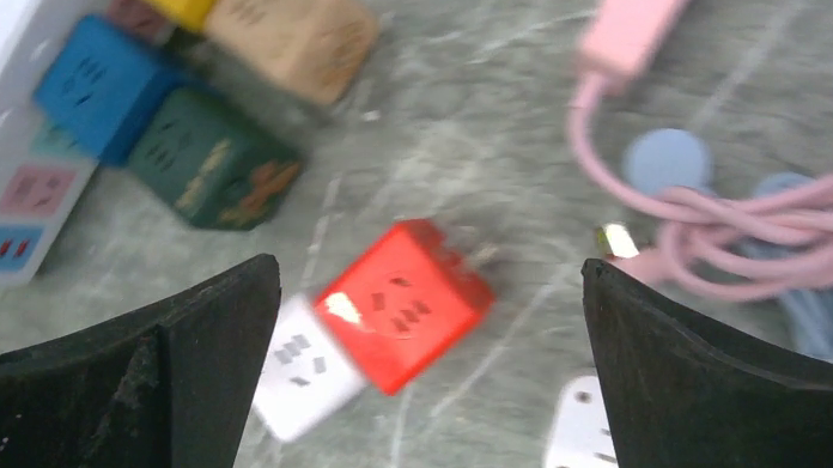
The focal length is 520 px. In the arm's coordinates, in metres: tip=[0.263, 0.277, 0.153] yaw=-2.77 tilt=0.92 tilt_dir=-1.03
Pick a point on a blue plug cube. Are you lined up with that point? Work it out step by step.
Blue plug cube: pixel (109, 79)
Where the gripper would land if lowered vertically: (495, 244)
Offset right in the picture ≈ -0.186 m
Offset up in the picture ≈ 0.083 m
Picture right, in the arm's axes = (cos(yaw), sin(yaw)) = (cos(-2.77), sin(-2.77)) = (-0.932, -0.363)
Picture up, in the arm's axes = (-sin(yaw), cos(yaw)) = (0.363, -0.932)
Move = offset right × picture right + offset up × picture up = -0.186 × (-0.932, -0.363) + 0.083 × (0.363, -0.932) = (0.203, -0.010) m
Goal = tip + move = (0.263, 0.277) + (0.203, -0.010) = (0.466, 0.267) m
Length of the move = √(0.203² + (-0.010)²) = 0.203 m
Lined up (within 0.02 m)? 0.203 ≥ 0.02, so no
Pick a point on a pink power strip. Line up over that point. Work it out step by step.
Pink power strip: pixel (645, 0)
Where the gripper would land if lowered vertically: (495, 244)
Offset right in the picture ≈ 0.072 m
Offset up in the picture ≈ 0.107 m
Picture right, in the arm's axes = (cos(yaw), sin(yaw)) = (cos(-2.77), sin(-2.77)) = (-0.932, -0.363)
Picture up, in the arm's axes = (-sin(yaw), cos(yaw)) = (0.363, -0.932)
Move = offset right × picture right + offset up × picture up = 0.072 × (-0.932, -0.363) + 0.107 × (0.363, -0.932) = (-0.028, -0.126) m
Goal = tip + move = (0.263, 0.277) + (-0.028, -0.126) = (0.235, 0.151) m
Length of the move = √((-0.028)² + (-0.126)²) = 0.129 m
Lined up to begin with (within 0.02 m)? 0.129 ≥ 0.02, so no
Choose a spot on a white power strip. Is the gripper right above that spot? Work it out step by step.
White power strip: pixel (11, 175)
Where the gripper would land if lowered vertically: (495, 244)
Offset right in the picture ≈ -0.266 m
Offset up in the picture ≈ 0.037 m
Picture right, in the arm's axes = (cos(yaw), sin(yaw)) = (cos(-2.77), sin(-2.77)) = (-0.932, -0.363)
Picture up, in the arm's axes = (-sin(yaw), cos(yaw)) = (0.363, -0.932)
Move = offset right × picture right + offset up × picture up = -0.266 × (-0.932, -0.363) + 0.037 × (0.363, -0.932) = (0.261, 0.062) m
Goal = tip + move = (0.263, 0.277) + (0.261, 0.062) = (0.524, 0.339) m
Length of the move = √(0.261² + 0.062²) = 0.268 m
Lined up (within 0.02 m)? 0.268 ≥ 0.02, so no
